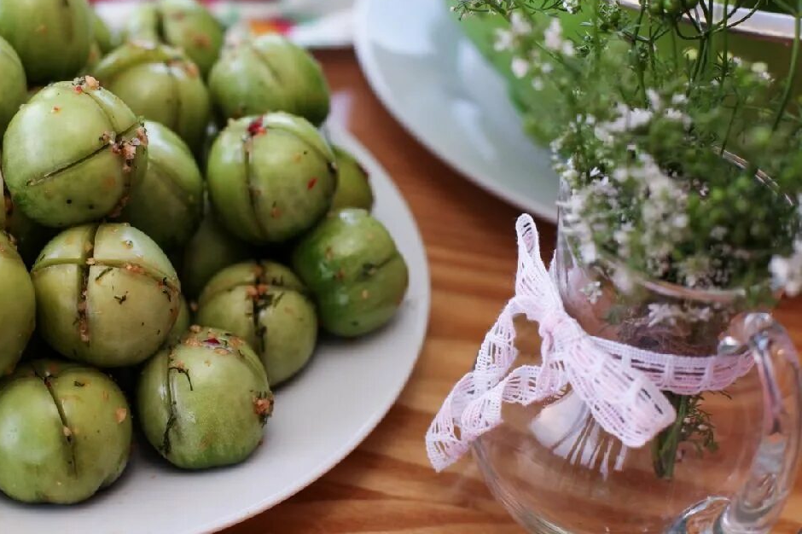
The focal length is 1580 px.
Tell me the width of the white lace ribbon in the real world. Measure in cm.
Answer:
9.2
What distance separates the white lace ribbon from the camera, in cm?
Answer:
48.3
